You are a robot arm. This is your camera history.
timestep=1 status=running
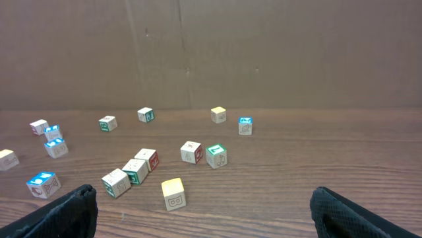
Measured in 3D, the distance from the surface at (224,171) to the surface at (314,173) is 0.152 m.
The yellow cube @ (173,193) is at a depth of 0.305 m.
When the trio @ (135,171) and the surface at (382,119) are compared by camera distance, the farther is the surface at (382,119).
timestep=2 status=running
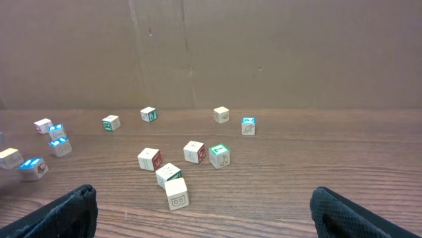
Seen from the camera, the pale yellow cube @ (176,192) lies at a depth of 0.306 m.
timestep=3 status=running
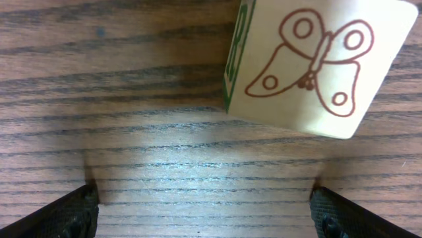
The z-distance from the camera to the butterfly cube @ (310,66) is 0.043 m.
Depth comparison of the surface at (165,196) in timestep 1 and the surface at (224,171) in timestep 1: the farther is the surface at (224,171) in timestep 1.
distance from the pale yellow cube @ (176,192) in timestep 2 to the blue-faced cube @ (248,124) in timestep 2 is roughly 0.237 m
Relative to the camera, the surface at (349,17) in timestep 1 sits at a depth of 0.487 m.
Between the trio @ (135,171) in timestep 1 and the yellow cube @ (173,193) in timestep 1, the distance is 0.091 m.
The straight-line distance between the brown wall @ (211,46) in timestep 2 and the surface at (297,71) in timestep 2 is 0.236 m.
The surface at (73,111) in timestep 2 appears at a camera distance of 0.707 m.
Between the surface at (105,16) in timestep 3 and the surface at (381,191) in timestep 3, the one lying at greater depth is the surface at (381,191) in timestep 3.
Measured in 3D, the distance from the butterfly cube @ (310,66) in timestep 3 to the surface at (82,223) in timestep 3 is 0.096 m.
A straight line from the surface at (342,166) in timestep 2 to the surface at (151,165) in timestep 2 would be 0.340 m long.
